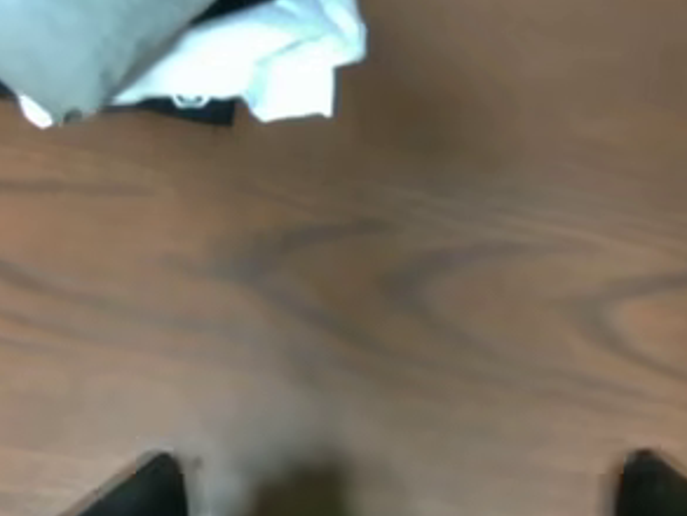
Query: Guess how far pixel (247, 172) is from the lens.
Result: Roughly 0.453 metres.
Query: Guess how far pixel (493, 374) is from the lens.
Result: Roughly 0.434 metres.
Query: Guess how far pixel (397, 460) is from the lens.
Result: Roughly 0.423 metres.
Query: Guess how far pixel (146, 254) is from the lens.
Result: Roughly 0.440 metres.
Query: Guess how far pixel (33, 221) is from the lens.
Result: Roughly 0.441 metres.
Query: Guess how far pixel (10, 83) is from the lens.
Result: Roughly 0.322 metres.
